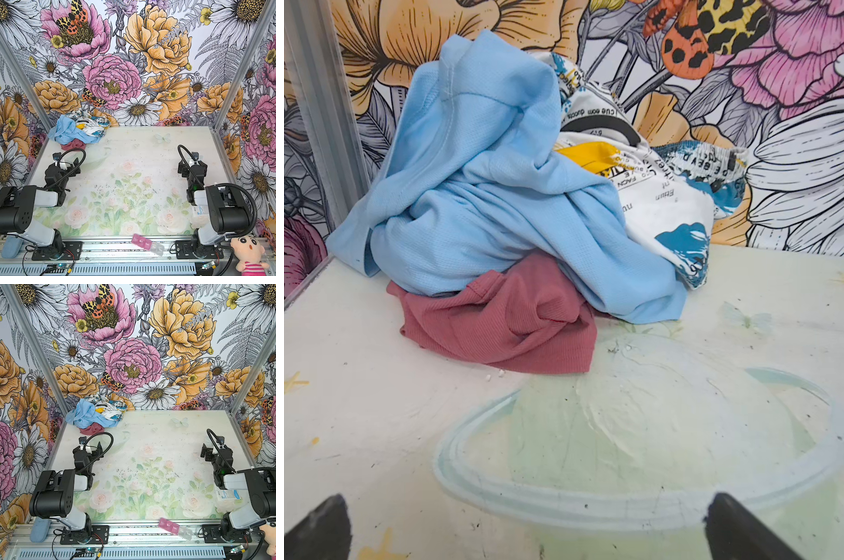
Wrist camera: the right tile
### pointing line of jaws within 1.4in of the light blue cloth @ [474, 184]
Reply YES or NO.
NO

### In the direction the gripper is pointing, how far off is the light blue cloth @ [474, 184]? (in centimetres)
20.7

